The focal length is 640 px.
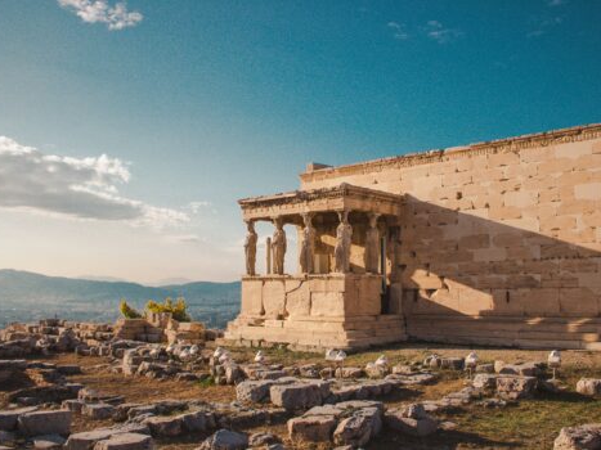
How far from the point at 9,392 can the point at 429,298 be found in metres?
10.9

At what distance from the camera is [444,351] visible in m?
14.9

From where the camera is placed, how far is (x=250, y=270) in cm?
2000

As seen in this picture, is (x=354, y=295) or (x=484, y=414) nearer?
(x=484, y=414)

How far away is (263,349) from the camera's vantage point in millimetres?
17344

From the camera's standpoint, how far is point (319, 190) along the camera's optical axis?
1762 cm

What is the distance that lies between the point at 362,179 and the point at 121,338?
981cm

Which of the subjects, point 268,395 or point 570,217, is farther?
point 570,217

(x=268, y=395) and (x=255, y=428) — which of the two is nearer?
(x=255, y=428)

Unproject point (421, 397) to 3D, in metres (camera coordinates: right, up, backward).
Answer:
(1.87, -2.67, -9.87)

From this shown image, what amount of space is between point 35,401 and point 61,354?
9.53 meters

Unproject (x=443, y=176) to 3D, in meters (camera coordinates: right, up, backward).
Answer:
(4.07, 1.37, -18.18)

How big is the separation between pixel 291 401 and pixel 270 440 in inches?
66.3

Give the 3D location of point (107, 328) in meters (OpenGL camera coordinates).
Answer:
(-7.07, -3.80, -23.95)

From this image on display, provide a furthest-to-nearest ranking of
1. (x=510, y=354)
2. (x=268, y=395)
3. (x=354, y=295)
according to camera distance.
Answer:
(x=354, y=295)
(x=510, y=354)
(x=268, y=395)

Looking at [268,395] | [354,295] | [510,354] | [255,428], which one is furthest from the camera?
[354,295]

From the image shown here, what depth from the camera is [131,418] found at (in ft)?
28.0

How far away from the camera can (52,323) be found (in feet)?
88.1

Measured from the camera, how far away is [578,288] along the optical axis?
1532 cm

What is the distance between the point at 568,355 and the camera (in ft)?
43.8

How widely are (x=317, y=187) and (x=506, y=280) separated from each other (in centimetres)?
772

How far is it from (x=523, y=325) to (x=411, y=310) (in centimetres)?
365

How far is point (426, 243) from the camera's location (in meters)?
18.4
